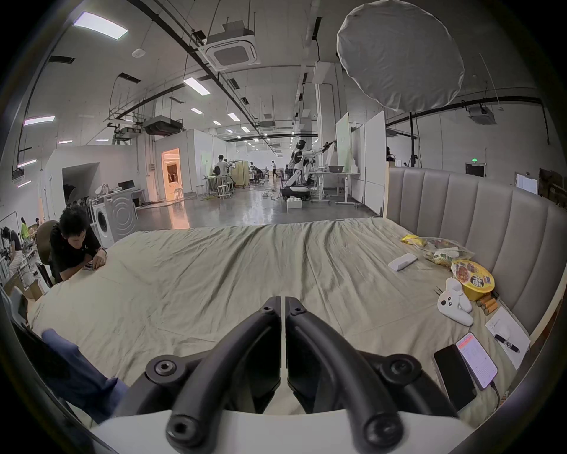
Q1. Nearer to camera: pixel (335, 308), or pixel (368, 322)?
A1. Pixel (368, 322)

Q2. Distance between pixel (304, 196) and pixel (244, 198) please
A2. Roughly 206.2 cm

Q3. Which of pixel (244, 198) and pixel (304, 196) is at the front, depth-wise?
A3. Pixel (304, 196)

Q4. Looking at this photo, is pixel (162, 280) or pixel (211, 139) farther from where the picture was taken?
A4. Pixel (211, 139)

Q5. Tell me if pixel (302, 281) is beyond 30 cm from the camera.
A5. Yes

